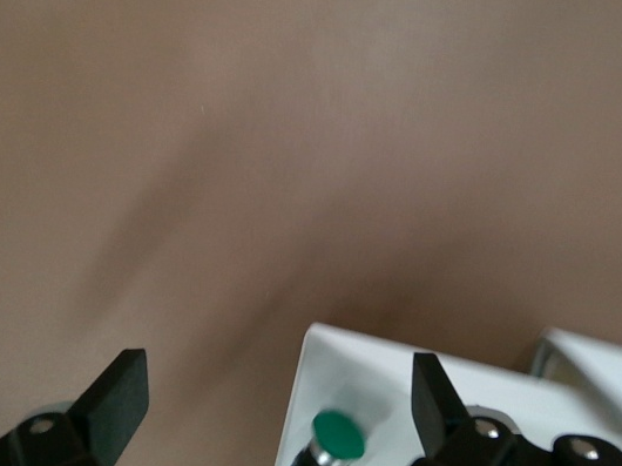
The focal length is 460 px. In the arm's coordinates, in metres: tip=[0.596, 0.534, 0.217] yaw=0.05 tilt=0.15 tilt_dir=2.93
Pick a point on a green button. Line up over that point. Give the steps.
Green button: pixel (338, 434)
Spot straight below the gripper: (336, 249)
Error right in the image ≈ 0.010 m
Error up in the image ≈ -0.102 m
Image right, in the arm's axes = (cos(yaw), sin(yaw)) = (cos(0.05), sin(0.05)) = (0.999, 0.050)
Image up, in the arm's axes = (-sin(yaw), cos(yaw)) = (-0.050, 0.999)
Move = error right × image right + error up × image up = 0.010 × (0.999, 0.050) + (-0.102) × (-0.050, 0.999) = (0.015, -0.101) m
Target = tip + move = (0.596, 0.534) + (0.015, -0.101) = (0.611, 0.433) m
Length of the move = √(0.015² + (-0.101)²) = 0.102 m
Lined up already (within 0.02 m)? 0.102 ≥ 0.02, so no
